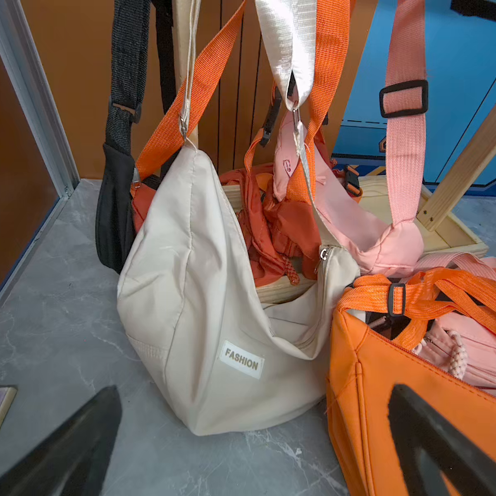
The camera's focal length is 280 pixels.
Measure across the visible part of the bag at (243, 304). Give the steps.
Physical span ≈ 34.1 cm
Endpoints: (164, 118), (292, 418)
Span in pixels = sqrt((292 - 164)^2 + (418 - 118)^2) = 326 px
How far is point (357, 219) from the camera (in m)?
0.435
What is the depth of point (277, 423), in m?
0.323
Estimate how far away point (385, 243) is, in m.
0.322
